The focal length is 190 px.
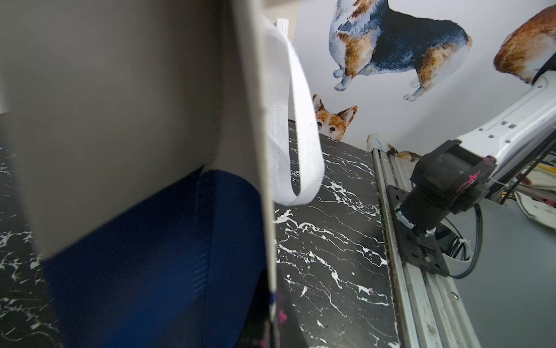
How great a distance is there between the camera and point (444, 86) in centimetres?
51.2

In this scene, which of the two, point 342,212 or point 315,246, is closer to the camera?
point 315,246

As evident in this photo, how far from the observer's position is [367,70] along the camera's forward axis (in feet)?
1.831

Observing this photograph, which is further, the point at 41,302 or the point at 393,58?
the point at 393,58

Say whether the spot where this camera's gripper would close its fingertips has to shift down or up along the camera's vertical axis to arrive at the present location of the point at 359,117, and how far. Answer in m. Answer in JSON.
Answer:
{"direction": "up", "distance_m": 0.207}

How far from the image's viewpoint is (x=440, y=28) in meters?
0.466

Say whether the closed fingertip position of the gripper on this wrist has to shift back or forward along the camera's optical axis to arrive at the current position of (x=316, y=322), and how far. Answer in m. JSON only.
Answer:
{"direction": "forward", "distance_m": 0.122}

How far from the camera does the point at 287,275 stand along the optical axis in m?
0.251

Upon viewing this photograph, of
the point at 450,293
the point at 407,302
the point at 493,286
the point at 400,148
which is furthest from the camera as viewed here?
the point at 400,148

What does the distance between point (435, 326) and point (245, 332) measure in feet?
1.056

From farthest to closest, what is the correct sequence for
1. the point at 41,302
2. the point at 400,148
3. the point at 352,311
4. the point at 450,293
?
the point at 400,148 → the point at 450,293 → the point at 352,311 → the point at 41,302

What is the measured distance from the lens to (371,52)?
0.536 m

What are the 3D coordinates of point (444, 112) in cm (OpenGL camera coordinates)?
(48.0, 14.9, -53.8)

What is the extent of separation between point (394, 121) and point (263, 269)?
2.148 feet

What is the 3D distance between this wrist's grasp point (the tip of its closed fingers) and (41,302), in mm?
222

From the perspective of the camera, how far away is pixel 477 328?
25.9 centimetres

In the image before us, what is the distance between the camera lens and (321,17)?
0.544 meters

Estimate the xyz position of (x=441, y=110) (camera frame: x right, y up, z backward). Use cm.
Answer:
(47.1, 15.4, -53.7)

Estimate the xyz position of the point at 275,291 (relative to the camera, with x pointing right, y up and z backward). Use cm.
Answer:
(0.1, -4.3, -7.4)

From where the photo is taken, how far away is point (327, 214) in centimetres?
35.6

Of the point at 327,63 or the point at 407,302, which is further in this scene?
the point at 327,63

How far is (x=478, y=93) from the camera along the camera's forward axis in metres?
0.495

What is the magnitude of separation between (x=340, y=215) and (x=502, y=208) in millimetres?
527

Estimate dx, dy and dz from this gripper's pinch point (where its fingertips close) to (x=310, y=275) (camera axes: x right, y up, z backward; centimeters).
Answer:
(5.1, -8.1, -16.4)

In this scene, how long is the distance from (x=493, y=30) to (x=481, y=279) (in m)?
0.502

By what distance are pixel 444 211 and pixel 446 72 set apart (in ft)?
1.239

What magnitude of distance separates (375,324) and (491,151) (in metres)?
0.286
